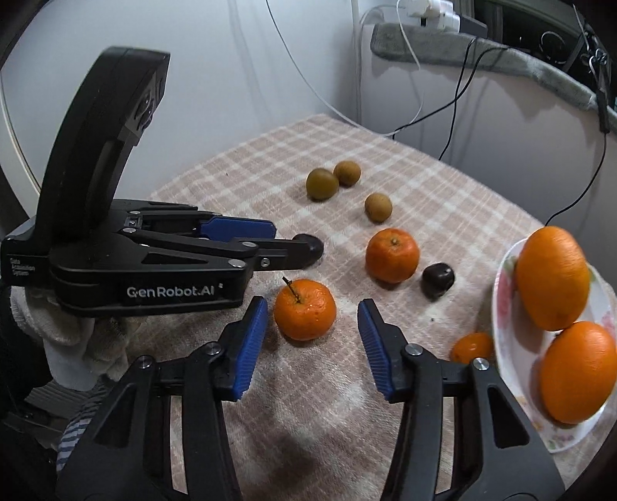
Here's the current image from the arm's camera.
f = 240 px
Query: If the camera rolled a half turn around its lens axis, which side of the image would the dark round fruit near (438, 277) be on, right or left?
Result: Left
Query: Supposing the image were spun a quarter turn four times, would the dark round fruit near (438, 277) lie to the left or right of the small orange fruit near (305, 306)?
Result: Right
